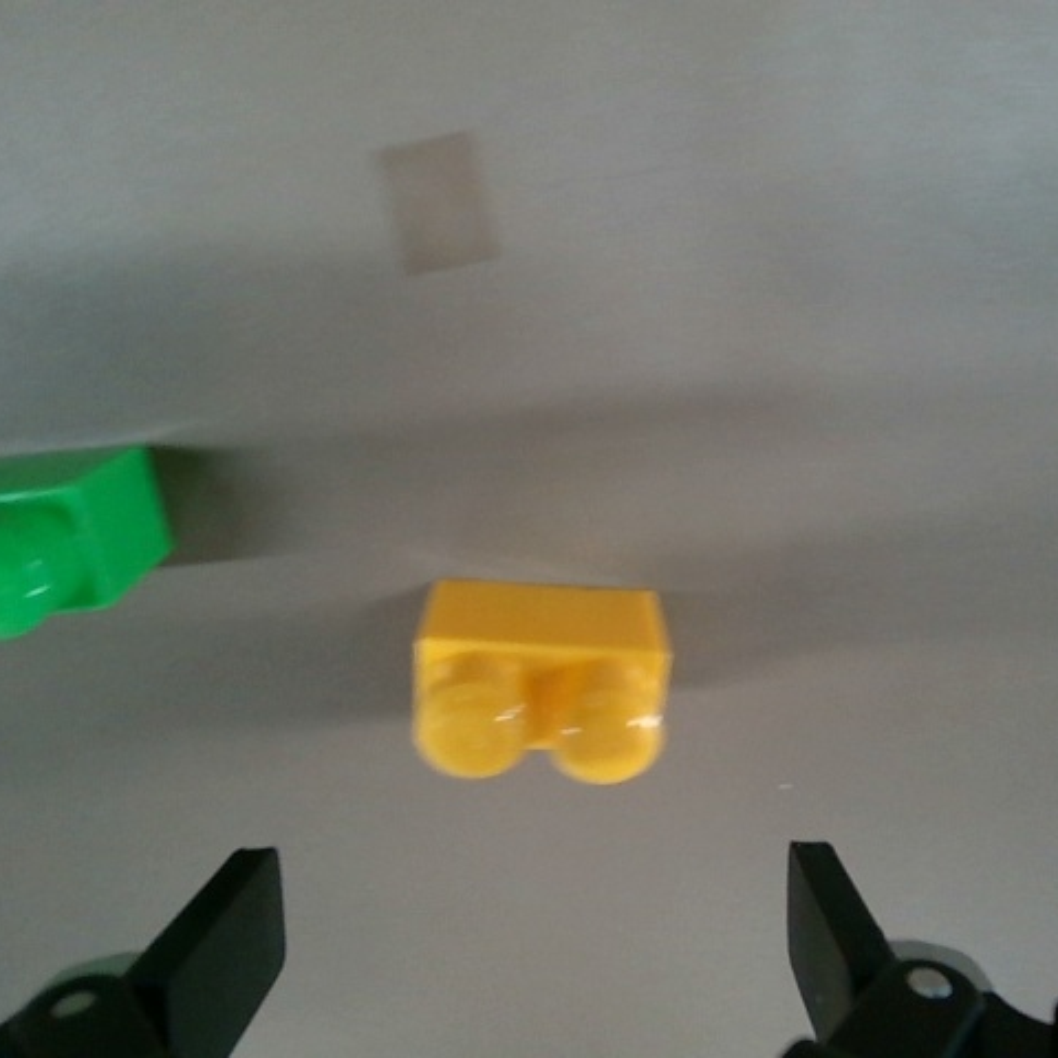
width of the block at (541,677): 4.5 centimetres
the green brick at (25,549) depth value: 18.1 centimetres
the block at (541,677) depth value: 21.6 centimetres
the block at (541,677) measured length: 6.4 centimetres
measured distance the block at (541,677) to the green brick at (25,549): 11.8 centimetres
